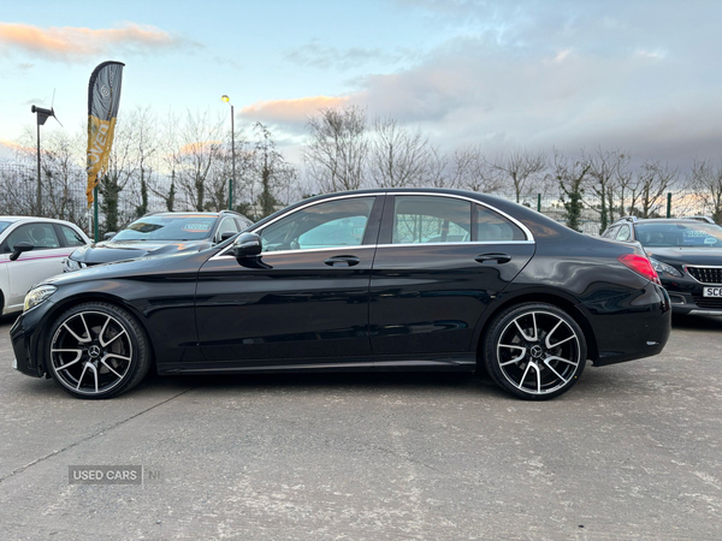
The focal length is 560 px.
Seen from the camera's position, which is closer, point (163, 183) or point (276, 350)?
point (276, 350)

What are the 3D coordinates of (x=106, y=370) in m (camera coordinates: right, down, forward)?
(-1.99, 0.79, 4.42)

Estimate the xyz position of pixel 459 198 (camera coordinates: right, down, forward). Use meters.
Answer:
(0.79, -0.58, 4.57)

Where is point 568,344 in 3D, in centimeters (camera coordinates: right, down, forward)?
(160, 57, 435)

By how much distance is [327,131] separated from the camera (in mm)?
22891

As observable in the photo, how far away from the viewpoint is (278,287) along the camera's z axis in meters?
4.30

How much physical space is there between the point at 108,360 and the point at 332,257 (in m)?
1.93

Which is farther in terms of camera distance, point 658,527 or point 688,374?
point 688,374

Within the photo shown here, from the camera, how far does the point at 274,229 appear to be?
4500mm

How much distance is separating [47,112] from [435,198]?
20.3 metres

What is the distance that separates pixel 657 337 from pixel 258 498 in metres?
3.29

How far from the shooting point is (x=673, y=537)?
94.0 inches

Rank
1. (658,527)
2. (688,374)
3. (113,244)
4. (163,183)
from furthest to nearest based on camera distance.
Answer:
1. (163,183)
2. (113,244)
3. (688,374)
4. (658,527)

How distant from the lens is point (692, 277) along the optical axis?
743cm

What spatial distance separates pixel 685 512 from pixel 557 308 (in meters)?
1.92

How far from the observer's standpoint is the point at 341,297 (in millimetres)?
4270

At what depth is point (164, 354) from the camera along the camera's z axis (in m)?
4.38

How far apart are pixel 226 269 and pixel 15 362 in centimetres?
188

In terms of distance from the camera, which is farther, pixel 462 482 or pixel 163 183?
pixel 163 183

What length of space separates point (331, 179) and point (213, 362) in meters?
19.1

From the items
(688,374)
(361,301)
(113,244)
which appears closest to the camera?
(361,301)

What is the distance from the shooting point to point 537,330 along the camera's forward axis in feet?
14.2

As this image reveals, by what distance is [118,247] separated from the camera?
8180mm
